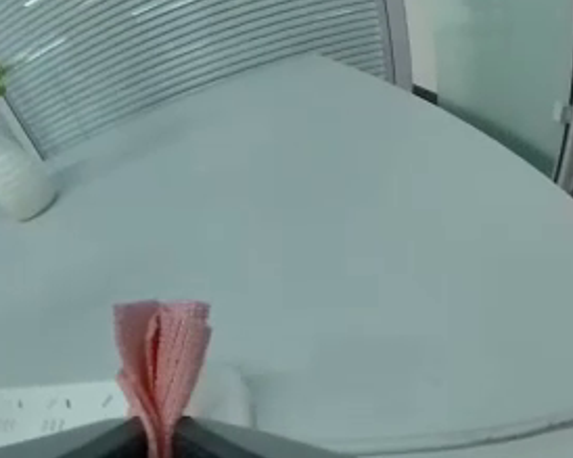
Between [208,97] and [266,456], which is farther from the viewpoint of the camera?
[208,97]

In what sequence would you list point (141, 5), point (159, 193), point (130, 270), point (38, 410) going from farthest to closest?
point (141, 5)
point (159, 193)
point (130, 270)
point (38, 410)

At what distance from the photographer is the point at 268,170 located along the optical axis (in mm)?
368

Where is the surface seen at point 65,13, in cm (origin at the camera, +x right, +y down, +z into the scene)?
(-49.8, -57.9, 59.4)

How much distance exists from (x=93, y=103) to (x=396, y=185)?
80.0 cm

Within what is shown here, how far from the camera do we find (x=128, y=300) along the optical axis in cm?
23.9

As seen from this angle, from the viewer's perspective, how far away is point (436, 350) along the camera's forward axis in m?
0.181

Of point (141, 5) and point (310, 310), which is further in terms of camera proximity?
point (141, 5)

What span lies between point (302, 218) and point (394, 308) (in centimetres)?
11.6

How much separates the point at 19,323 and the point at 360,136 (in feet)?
1.442

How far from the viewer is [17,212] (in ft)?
1.348

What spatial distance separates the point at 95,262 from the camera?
0.290 meters

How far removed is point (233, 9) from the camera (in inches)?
28.88

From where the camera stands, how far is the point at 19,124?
671 millimetres

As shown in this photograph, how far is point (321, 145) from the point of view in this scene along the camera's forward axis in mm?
391

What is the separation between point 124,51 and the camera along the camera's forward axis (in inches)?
27.34

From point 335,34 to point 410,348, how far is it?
888 millimetres

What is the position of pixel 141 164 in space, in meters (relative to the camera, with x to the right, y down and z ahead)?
(-0.231, -0.113, 0.478)

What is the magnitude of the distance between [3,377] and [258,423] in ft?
0.766

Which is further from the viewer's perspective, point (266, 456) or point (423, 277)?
point (423, 277)

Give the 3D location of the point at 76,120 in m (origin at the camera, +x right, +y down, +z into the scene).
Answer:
(-0.556, -0.327, 0.729)

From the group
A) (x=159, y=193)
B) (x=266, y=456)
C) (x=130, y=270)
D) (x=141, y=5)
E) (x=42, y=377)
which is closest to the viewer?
(x=266, y=456)

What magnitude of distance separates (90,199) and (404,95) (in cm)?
49.5
